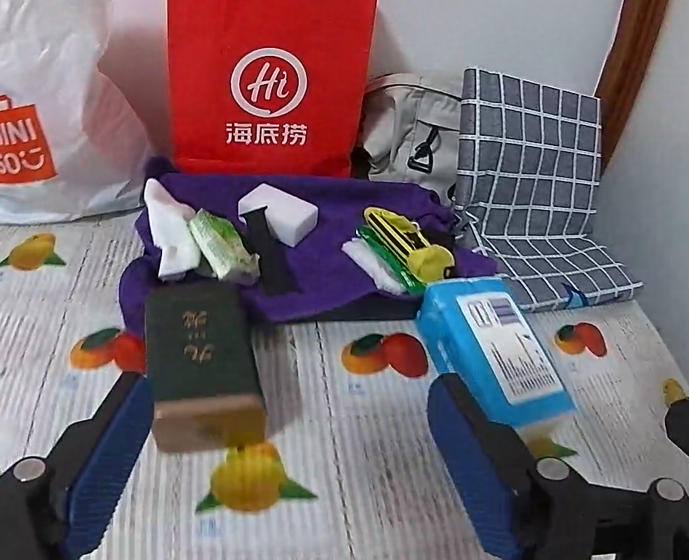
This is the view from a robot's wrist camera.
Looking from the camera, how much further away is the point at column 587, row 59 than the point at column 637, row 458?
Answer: 10.7 inches
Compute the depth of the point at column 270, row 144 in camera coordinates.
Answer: 20.3 inches
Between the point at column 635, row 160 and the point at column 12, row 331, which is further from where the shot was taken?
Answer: the point at column 635, row 160
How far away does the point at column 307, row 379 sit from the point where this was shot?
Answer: 14.9 inches
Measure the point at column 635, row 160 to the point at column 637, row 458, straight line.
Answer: 21.3 inches
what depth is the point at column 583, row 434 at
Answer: 14.9 inches
